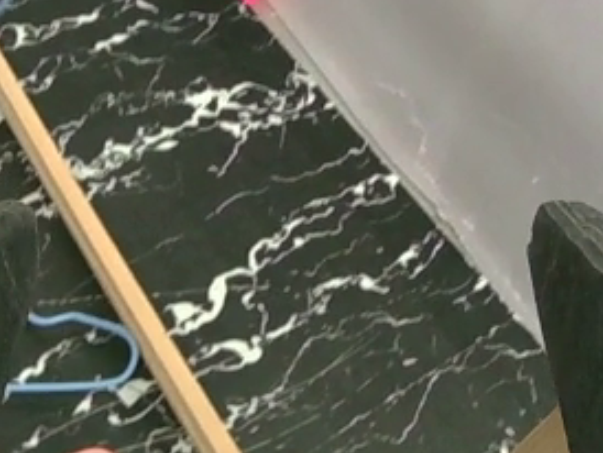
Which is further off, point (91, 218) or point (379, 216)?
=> point (379, 216)
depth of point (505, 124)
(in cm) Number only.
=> 58.3
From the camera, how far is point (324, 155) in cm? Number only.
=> 67.6
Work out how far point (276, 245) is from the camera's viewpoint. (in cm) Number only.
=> 62.5
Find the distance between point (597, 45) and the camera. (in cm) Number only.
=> 49.3
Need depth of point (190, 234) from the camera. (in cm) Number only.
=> 61.8
